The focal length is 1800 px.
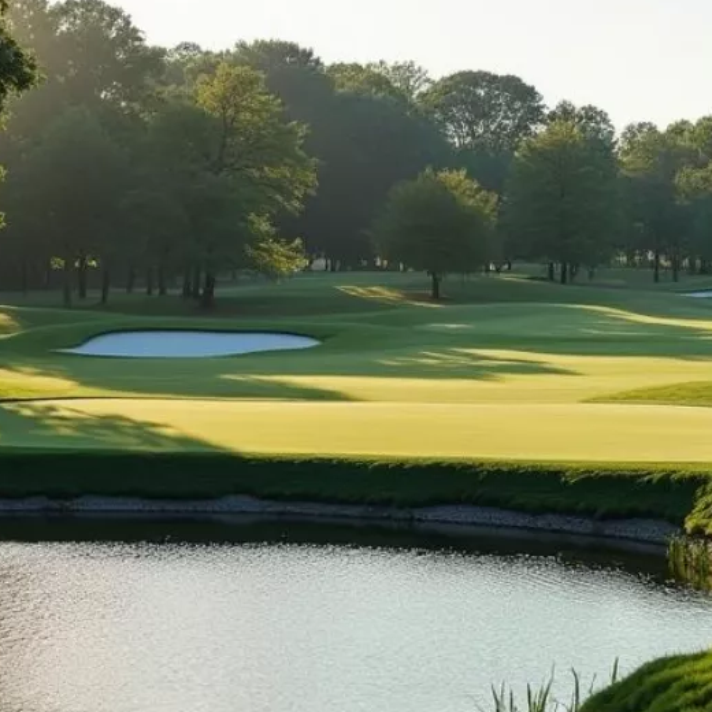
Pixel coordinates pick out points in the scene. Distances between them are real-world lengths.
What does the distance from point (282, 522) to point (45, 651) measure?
1030 centimetres

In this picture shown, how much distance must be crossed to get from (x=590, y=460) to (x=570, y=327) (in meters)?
47.7

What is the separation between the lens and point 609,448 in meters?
32.3

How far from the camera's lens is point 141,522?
96.3 feet

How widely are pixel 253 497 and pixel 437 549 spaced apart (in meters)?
5.01

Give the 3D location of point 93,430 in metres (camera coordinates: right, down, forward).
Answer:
(-5.14, 1.48, 35.79)

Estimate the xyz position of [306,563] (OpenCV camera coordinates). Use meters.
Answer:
(-0.69, 2.86, 24.75)

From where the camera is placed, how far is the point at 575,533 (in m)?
27.3

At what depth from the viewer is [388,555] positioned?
1004 inches

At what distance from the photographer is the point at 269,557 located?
2524cm

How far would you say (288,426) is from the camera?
1436 inches

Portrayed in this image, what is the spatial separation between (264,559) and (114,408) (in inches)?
628

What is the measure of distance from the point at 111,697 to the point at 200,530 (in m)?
11.8

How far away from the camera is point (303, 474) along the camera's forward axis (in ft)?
99.4

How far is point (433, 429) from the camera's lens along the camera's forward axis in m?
35.8

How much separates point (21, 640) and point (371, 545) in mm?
7958

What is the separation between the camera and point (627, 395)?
4750 cm

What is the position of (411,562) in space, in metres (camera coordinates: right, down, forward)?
(0.77, 2.86, 24.86)
